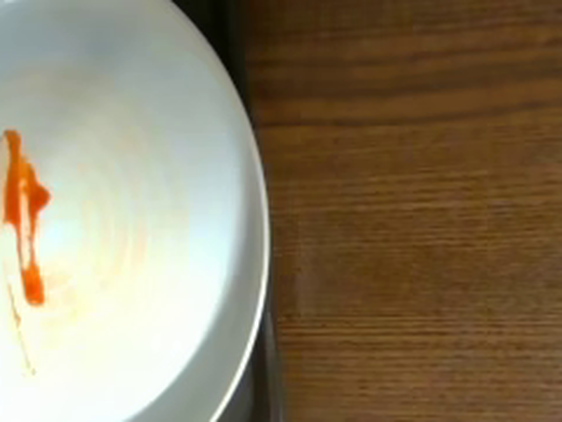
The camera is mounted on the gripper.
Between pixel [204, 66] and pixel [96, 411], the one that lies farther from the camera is pixel [96, 411].
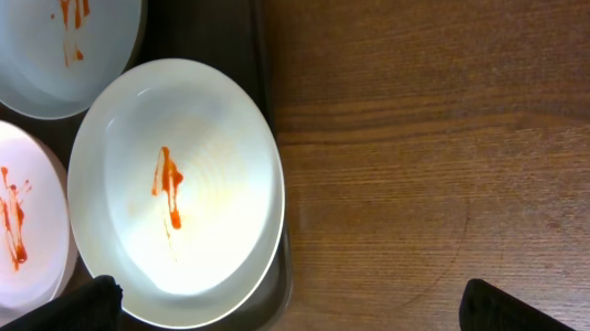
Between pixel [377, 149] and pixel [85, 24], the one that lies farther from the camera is pixel [85, 24].
